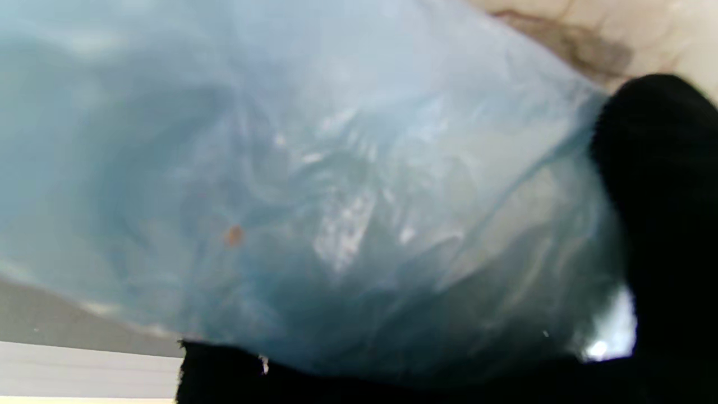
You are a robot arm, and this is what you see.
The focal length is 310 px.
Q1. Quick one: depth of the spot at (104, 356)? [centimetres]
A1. The depth of the spot at (104, 356) is 23.9 centimetres.

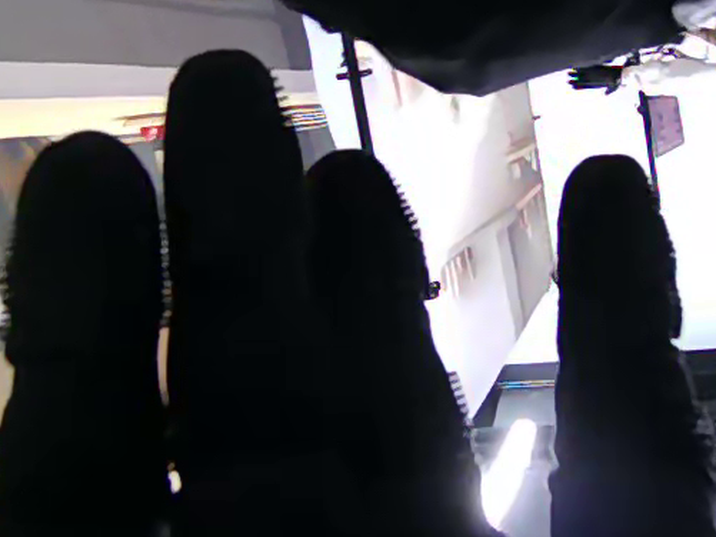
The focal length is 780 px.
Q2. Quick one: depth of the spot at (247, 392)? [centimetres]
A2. The depth of the spot at (247, 392) is 7.7 centimetres.

